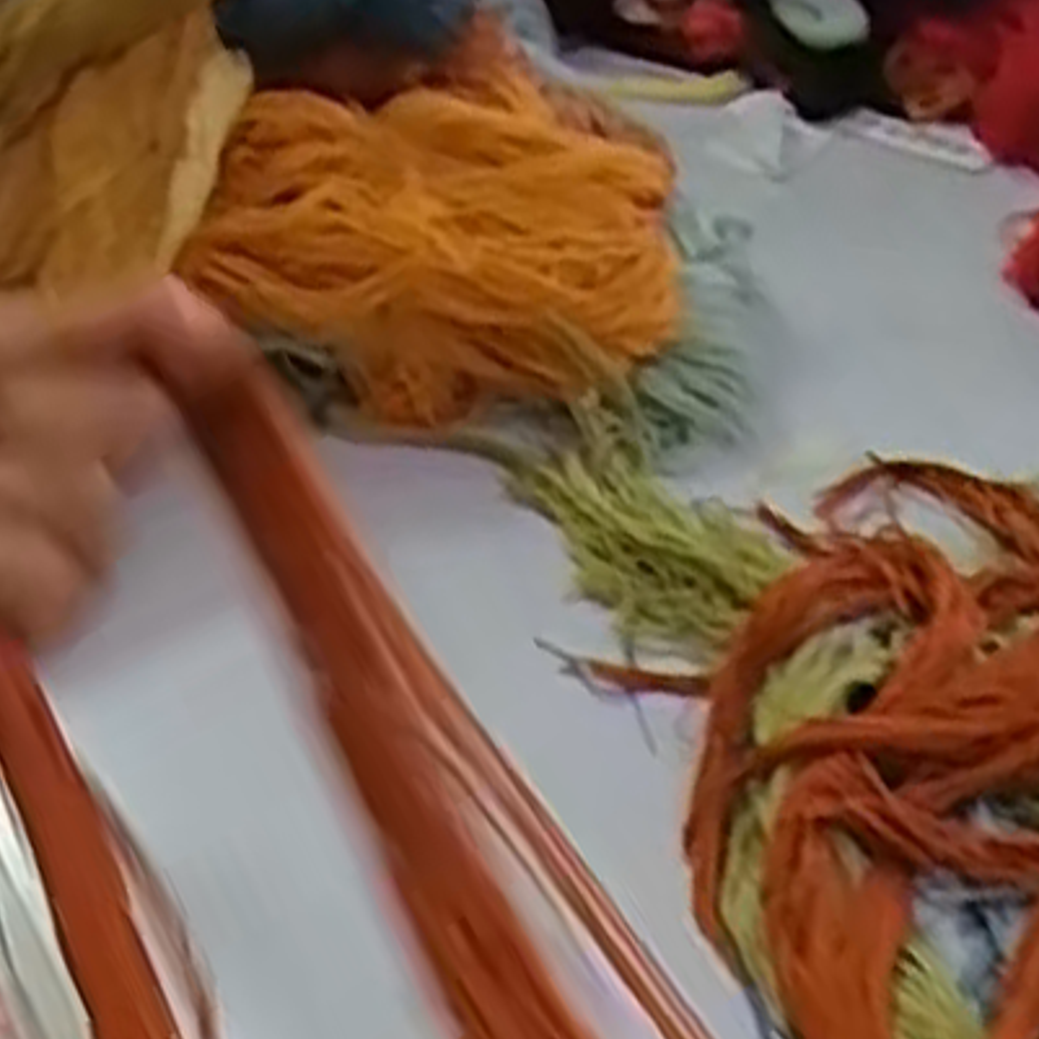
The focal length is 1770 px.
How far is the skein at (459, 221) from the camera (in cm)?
73.6
